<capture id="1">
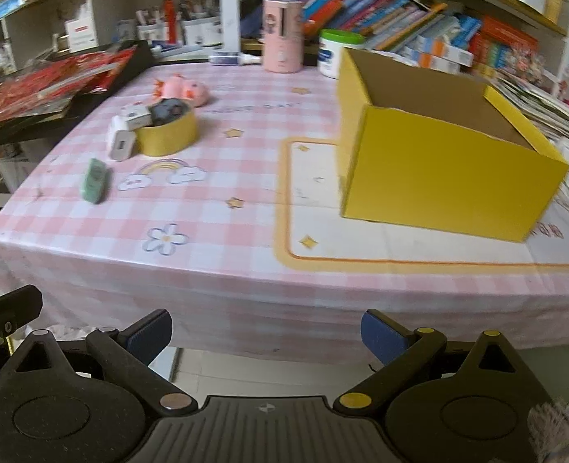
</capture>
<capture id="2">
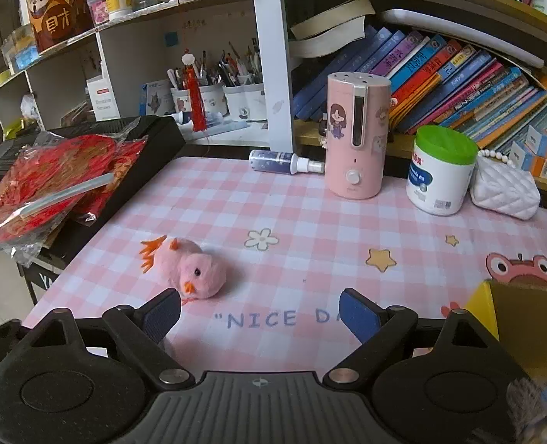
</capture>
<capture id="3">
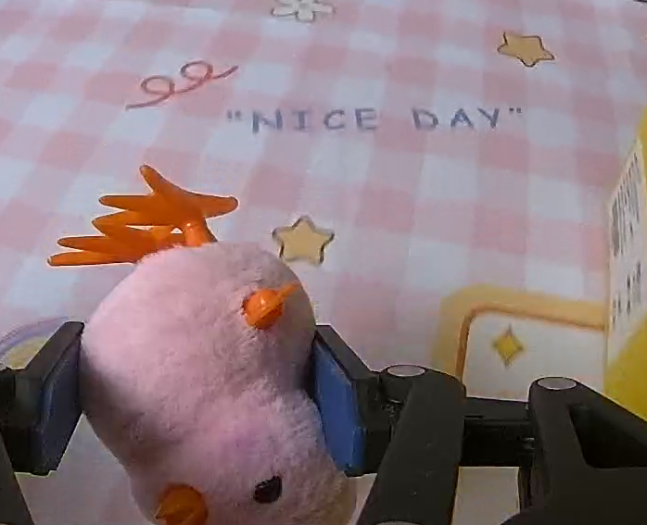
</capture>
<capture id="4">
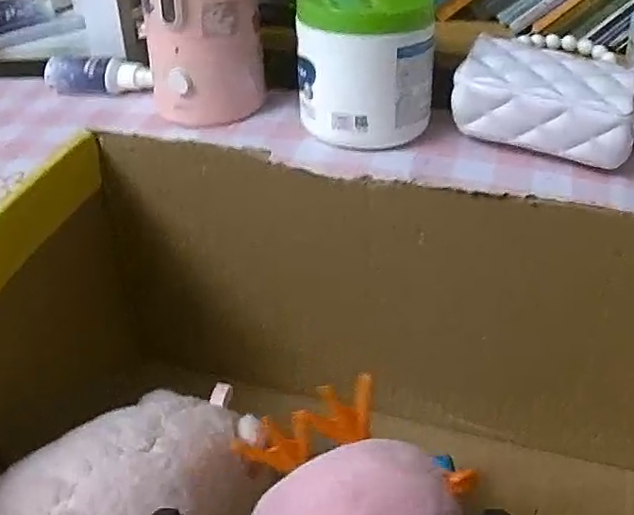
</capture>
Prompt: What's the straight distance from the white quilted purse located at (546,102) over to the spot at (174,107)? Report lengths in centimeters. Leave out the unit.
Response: 26.3

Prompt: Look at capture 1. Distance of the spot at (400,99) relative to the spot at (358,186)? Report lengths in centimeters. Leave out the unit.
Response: 22.5

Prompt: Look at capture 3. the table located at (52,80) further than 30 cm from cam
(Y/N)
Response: Y

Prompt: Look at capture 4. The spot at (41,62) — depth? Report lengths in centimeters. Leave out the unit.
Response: 69.0

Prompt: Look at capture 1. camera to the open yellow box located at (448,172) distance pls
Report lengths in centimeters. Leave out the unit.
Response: 24.1

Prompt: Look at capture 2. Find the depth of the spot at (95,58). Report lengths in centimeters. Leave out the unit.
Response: 74.5

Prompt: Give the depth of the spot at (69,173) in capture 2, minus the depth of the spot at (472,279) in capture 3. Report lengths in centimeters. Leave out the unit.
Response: 12.4

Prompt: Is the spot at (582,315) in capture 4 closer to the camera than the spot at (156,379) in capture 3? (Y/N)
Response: N

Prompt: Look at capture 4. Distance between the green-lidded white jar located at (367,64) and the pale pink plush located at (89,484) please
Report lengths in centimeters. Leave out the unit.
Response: 32.9

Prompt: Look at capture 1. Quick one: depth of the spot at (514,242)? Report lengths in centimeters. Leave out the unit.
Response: 29.4

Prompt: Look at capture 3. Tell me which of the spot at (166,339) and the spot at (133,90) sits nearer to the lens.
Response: spot at (166,339)

